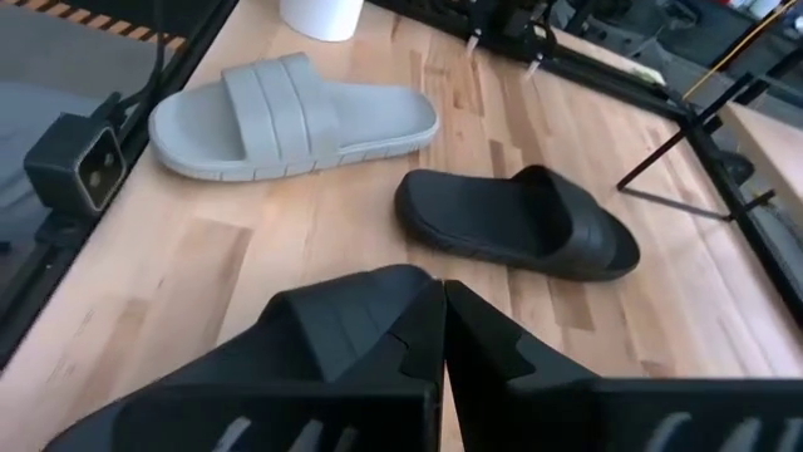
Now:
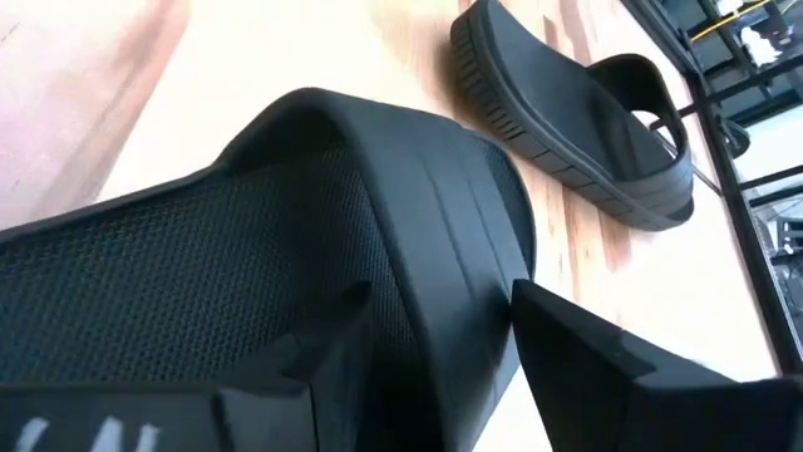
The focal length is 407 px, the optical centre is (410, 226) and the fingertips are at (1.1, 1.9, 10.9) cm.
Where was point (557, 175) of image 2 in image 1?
[498, 261]
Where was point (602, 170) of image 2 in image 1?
[525, 252]
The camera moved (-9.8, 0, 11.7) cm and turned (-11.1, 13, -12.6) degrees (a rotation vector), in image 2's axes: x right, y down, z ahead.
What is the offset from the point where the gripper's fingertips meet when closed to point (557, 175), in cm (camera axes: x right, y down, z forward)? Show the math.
Match in image 1: (498, 261)
Lens distortion: small
With the camera's turn undone = (498, 261) rotated by (11.1, -13, 12.6) degrees = (404, 190)
Shift in x = 404 - 557 = -153 px
Pixels from centre = 404 - 410 = -6 px
Depth = (focal length * move right - pixels from centre * move ahead) / shift = (407 * (-9.8) - (-6) * 11.7) / (-153) = (-3988.6 - (-70.2)) / (-153) = -3918.4 / (-153) = 25.6 cm
Right of the camera = (x - centre x) * depth / focal length = (557 - 410) * 25.6 / 407 = 9.2 cm
Down from the camera = (y - centre y) * depth / focal length = (175 - 226) * 25.6 / 407 = -3.2 cm
From the fingertips = (right, down, depth) - fingertips = (9.2, -3.2, 25.6) - (1.1, 1.9, 10.9) = (8.1, -5.1, 14.7) cm
Is that point where the fingertips would close? no
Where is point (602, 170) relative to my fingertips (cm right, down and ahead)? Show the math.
Match in image 1: (525, 252)
Lens distortion: small
With the camera's turn undone = (525, 252) rotated by (11.1, -13, 12.6) degrees = (431, 187)
Shift in x = 431 - 602 = -171 px
Pixels from centre = 431 - 410 = 21 px
Depth = (focal length * move right - pixels from centre * move ahead) / shift = (407 * (-9.8) - 21 * 11.7) / (-171) = (-3988.6 - 245.7) / (-171) = -4234.3 / (-171) = 24.8 cm
Right of the camera = (x - centre x) * depth / focal length = (602 - 410) * 24.8 / 407 = 11.7 cm
Down from the camera = (y - centre y) * depth / focal length = (170 - 226) * 24.8 / 407 = -3.4 cm
From the fingertips = (right, down, depth) - fingertips = (11.7, -3.4, 24.8) - (1.1, 1.9, 10.9) = (10.6, -5.3, 13.9) cm
Is that point where the fingertips would close? no
